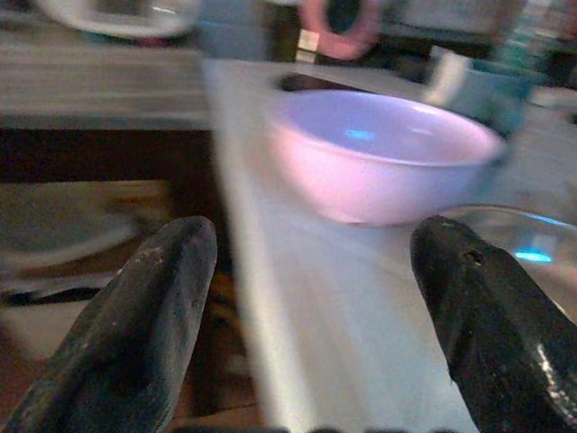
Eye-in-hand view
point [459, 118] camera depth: 26.6 cm
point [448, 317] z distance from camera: 8.1 cm
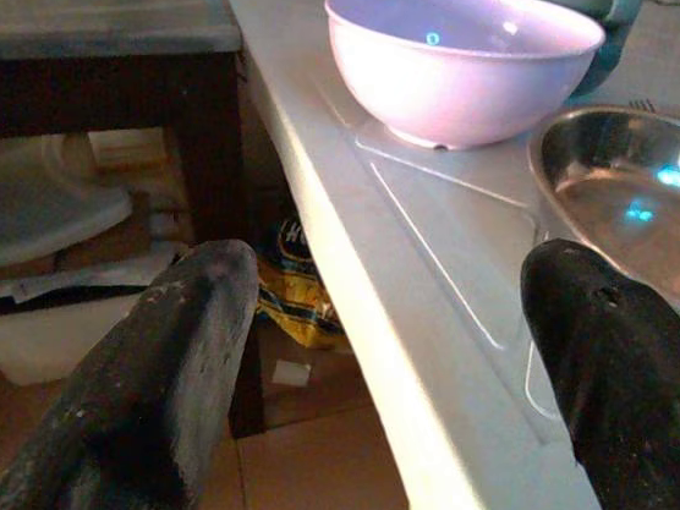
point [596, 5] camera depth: 27.2 cm
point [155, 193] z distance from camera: 87.7 cm
